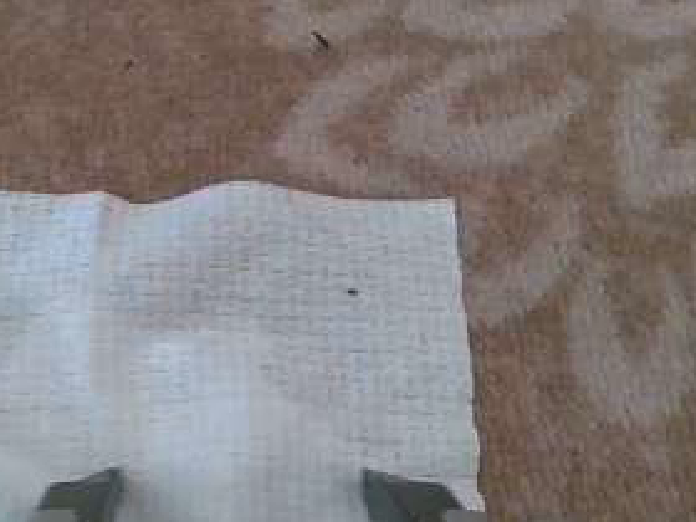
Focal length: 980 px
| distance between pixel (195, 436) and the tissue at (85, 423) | 2.6 centimetres. |
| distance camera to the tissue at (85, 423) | 21.9 centimetres. |
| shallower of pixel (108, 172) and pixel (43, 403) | Pixel (43, 403). |
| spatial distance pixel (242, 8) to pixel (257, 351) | 11.6 centimetres. |
